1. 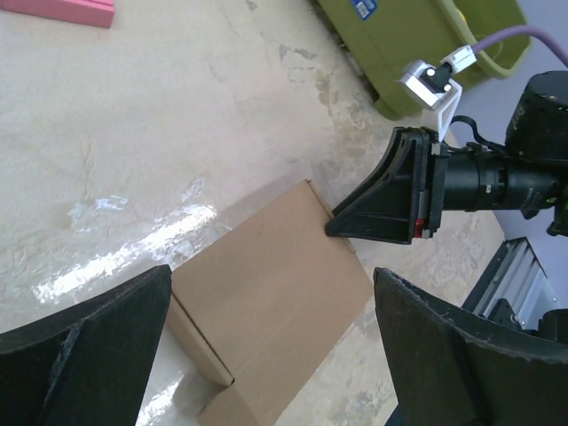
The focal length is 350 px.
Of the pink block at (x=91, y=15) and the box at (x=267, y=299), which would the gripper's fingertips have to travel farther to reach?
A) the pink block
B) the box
A

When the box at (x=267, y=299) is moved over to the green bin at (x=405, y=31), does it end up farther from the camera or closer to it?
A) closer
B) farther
B

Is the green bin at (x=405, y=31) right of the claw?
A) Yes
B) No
A

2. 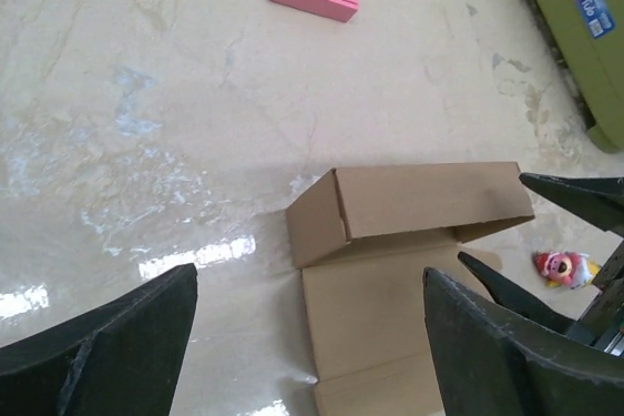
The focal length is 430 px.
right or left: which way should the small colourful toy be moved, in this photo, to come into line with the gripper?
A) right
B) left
B

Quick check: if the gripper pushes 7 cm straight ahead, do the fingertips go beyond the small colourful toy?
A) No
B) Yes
A

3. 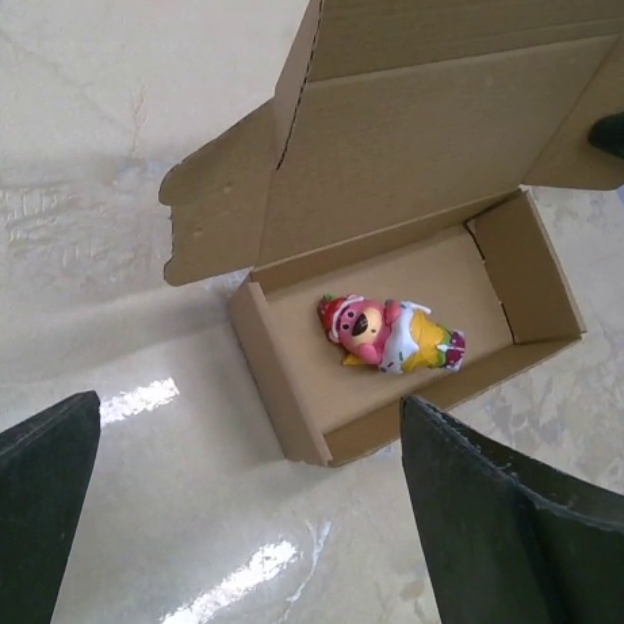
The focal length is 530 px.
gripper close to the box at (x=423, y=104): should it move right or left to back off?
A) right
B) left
B

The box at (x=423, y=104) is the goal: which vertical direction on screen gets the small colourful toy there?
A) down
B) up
B

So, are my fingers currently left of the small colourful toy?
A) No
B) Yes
B

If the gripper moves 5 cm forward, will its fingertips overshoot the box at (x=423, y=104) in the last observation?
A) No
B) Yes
A

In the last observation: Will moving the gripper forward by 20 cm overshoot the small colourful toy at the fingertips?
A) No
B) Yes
B

